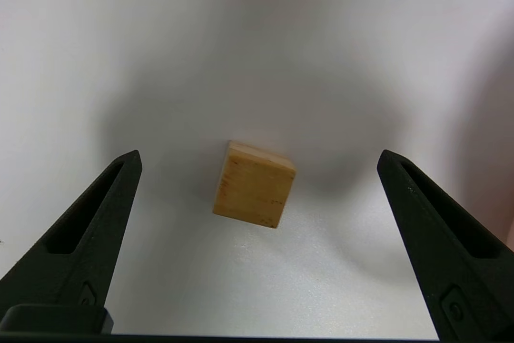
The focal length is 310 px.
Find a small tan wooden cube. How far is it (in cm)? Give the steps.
Position in the image: (254, 185)
Endpoints: (220, 176), (289, 193)
Apparent size = √((289 - 220)² + (193 - 176)²) = 71 px
True size ≈ 2.6 cm
Distance = focal length × true size / apparent size = 310 × 2.6 / 71 = 11.4 cm
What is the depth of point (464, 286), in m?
0.070
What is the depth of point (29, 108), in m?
0.128
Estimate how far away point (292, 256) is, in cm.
14.8
